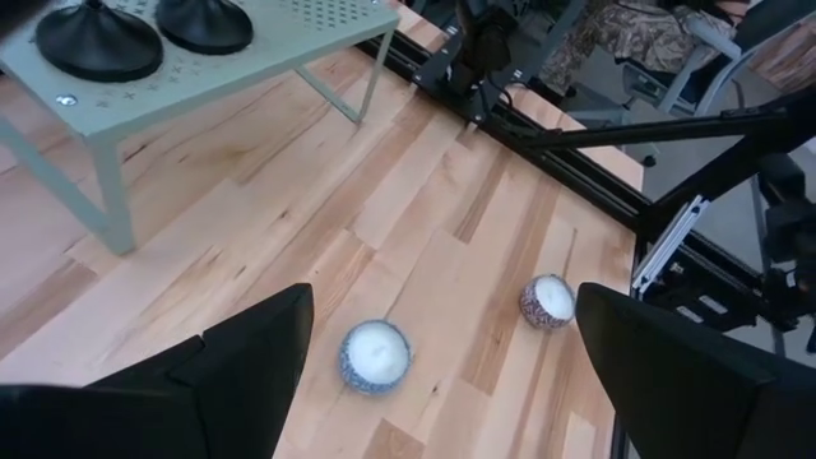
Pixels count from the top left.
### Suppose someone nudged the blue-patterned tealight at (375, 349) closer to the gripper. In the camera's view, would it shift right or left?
right

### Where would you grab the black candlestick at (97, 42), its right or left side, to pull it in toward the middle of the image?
right

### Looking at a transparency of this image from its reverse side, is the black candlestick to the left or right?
right

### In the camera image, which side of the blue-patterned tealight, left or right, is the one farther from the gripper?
left

